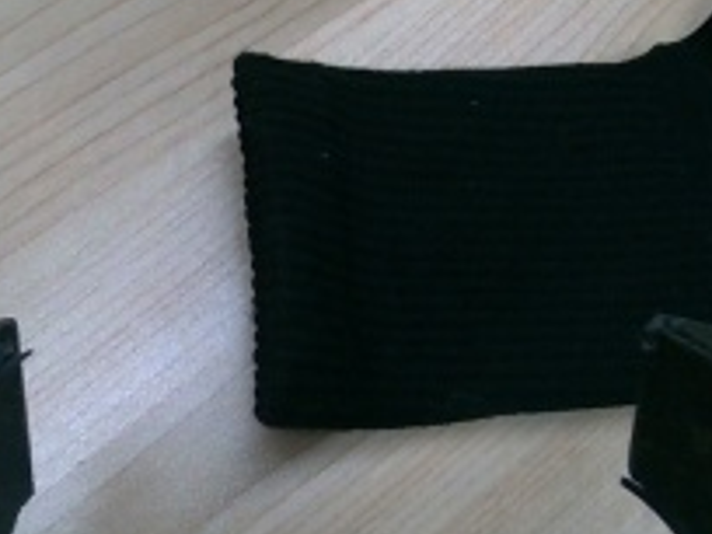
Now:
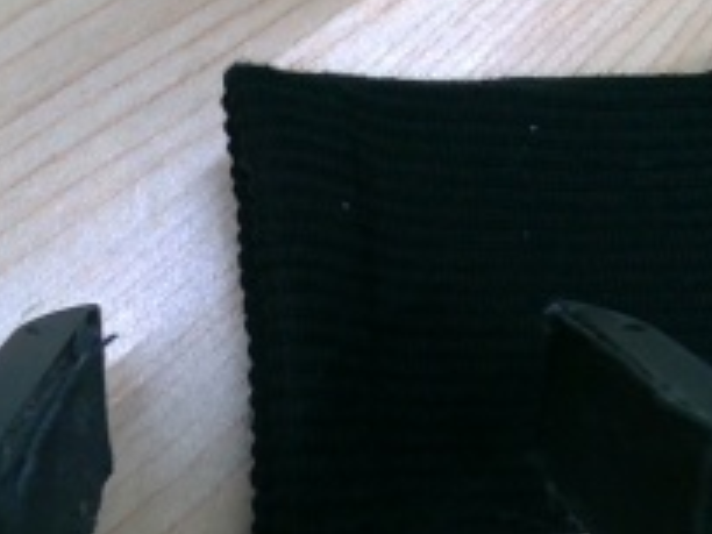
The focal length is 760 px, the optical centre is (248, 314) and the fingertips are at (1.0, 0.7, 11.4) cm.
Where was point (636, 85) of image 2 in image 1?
[561, 72]
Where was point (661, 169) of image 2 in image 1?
[581, 135]
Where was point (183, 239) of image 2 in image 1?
[202, 194]
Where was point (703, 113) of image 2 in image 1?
[615, 94]
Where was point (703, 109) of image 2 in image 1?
[615, 91]
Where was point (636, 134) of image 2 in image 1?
[561, 109]
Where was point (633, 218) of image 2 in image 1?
[559, 173]
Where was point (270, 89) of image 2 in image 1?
[269, 72]
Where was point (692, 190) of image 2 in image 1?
[607, 151]
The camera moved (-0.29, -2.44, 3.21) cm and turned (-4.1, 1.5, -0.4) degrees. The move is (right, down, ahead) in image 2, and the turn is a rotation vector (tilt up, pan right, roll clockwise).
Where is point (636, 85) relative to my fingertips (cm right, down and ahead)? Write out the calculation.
Match in image 1: (561, 72)
Lens distortion: small
With the camera's turn undone = (561, 72) rotated by (4.1, -1.5, 0.4) degrees = (548, 16)
Parallax in x = 548 - 636 = -88 px
Pixels from centre = 548 - 248 = 300 px
Depth = (focal length * move right - pixels from centre * move ahead) / parallax = (760 * (-0.29) - 300 * 3.21) / (-88) = (-220.4 - 963) / (-88) = -1183.4 / (-88) = 13.4 cm
Right of the camera = (x - centre x) * depth / focal length = (636 - 248) * 13.4 / 760 = 6.8 cm
Down from the camera = (y - centre y) * depth / focal length = (85 - 314) * 13.4 / 760 = -4.0 cm
Offset = (right, down, depth) - fingertips = (6.8, -4.0, 13.4) - (1.0, 0.7, 11.4) = (5.8, -4.7, 2.0) cm
Would the fingertips close on that exact spot? no
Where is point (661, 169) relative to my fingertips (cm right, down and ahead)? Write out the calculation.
Match in image 1: (581, 135)
Lens distortion: small
With the camera's turn undone = (581, 135) rotated by (4.1, -1.5, 0.4) degrees = (565, 81)
Parallax in x = 565 - 661 = -96 px
Pixels from centre = 565 - 248 = 317 px
Depth = (focal length * move right - pixels from centre * move ahead) / parallax = (760 * (-0.29) - 317 * 3.21) / (-96) = (-220.4 - 1017.57) / (-96) = -1237.97 / (-96) = 12.9 cm
Right of the camera = (x - centre x) * depth / focal length = (661 - 248) * 12.9 / 760 = 7.0 cm
Down from the camera = (y - centre y) * depth / focal length = (169 - 314) * 12.9 / 760 = -2.5 cm
Offset = (right, down, depth) - fingertips = (7.0, -2.5, 12.9) - (1.0, 0.7, 11.4) = (6.0, -3.2, 1.5) cm
Would the fingertips close on that exact spot? no
